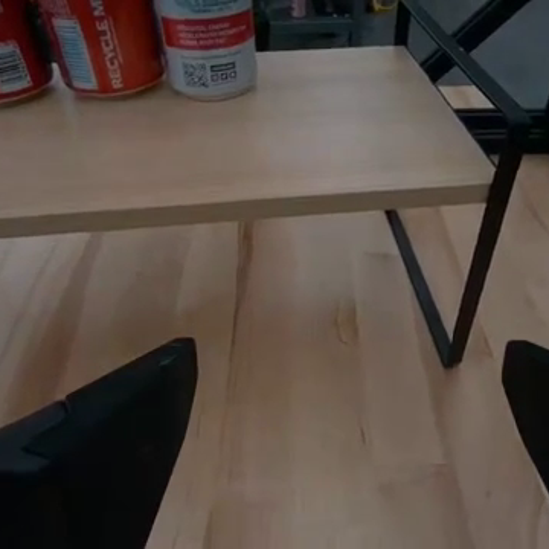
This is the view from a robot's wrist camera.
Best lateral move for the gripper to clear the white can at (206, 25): right.
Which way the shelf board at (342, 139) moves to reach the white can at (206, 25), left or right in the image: left.
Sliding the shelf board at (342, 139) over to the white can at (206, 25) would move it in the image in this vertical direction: up.
